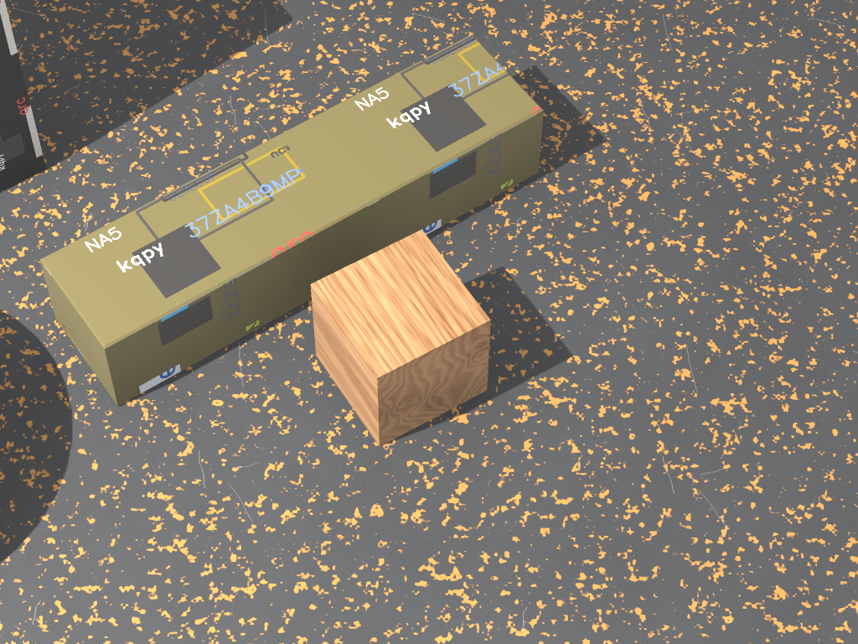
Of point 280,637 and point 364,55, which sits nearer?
point 280,637

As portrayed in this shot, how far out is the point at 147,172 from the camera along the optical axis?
0.782 meters

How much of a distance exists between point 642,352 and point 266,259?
14.2cm

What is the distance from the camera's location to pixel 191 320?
27.93 inches

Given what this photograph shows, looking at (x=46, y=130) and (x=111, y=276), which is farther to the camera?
(x=46, y=130)

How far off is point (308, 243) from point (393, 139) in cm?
5.4

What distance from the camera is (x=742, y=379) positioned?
0.729 metres

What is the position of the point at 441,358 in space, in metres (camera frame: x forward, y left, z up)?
(0.690, -0.004, -0.013)

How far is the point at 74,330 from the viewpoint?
722 millimetres

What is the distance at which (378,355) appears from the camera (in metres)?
0.680

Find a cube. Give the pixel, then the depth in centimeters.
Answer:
(400, 336), 68.5 centimeters

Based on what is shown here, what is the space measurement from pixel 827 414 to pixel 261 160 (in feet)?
0.738

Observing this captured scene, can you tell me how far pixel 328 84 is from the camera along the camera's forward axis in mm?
807

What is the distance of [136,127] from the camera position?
794 millimetres

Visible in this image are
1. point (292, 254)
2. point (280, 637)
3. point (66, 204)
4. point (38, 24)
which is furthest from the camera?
point (38, 24)

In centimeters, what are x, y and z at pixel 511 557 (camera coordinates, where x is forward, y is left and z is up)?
(68.8, -2.8, -8.1)

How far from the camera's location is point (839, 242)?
764mm

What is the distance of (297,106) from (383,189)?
0.089 m
